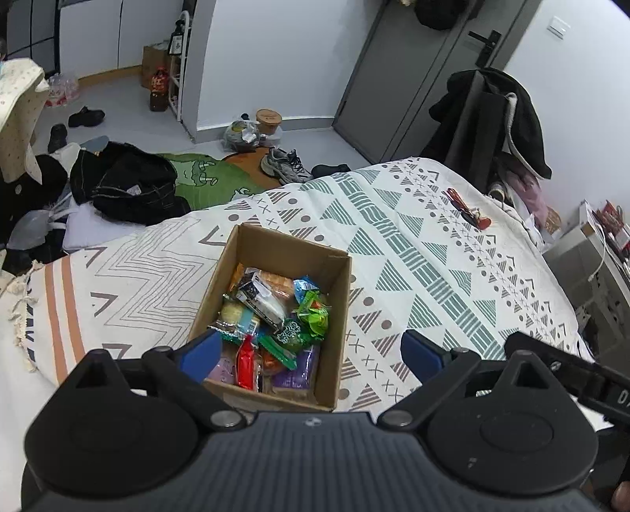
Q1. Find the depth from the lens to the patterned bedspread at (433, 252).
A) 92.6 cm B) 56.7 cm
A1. B

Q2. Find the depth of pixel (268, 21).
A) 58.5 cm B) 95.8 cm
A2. B

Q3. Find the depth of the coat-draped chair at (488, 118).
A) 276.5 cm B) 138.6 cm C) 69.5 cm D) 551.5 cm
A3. C

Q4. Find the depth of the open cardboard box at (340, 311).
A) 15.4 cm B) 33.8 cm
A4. B

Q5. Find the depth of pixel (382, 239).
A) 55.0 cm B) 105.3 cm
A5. A

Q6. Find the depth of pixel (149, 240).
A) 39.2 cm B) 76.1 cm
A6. A

